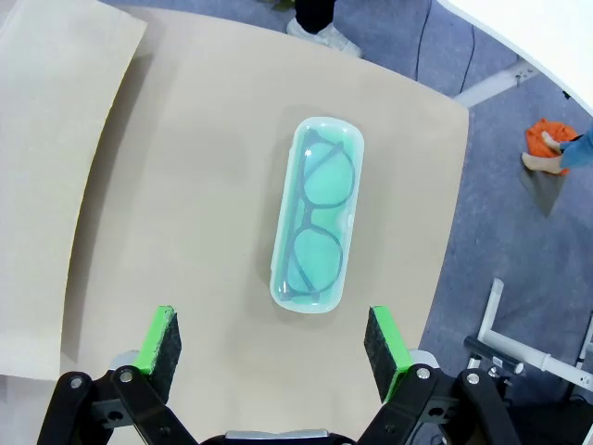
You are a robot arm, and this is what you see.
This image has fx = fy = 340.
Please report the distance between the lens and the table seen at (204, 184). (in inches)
11.0 in
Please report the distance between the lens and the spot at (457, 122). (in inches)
12.5 in
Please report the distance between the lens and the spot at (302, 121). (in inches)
11.5 in
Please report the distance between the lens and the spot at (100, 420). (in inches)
3.1 in
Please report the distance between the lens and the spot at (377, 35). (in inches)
47.9 in
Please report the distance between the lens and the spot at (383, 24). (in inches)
48.1 in
